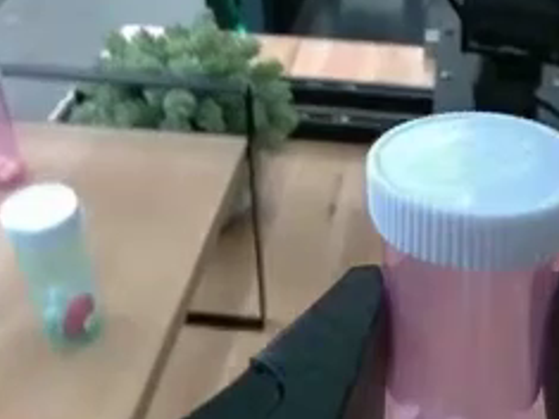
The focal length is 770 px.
Let me know the depth of point [122, 239]. I need it in m. 0.367 m
What distance separates point [243, 360] from point [122, 239], in m? 0.159 m
What depth does the camera see point [505, 70] at, in m? 0.601 m
How much farther into the scene does point [10, 10] lie than point [419, 232], in m? 2.643 m
Any idea how far point [505, 70] is from point [13, 417], in m? 0.451 m
What's the distance to point [13, 417] from the camera position, in m? 0.296 m
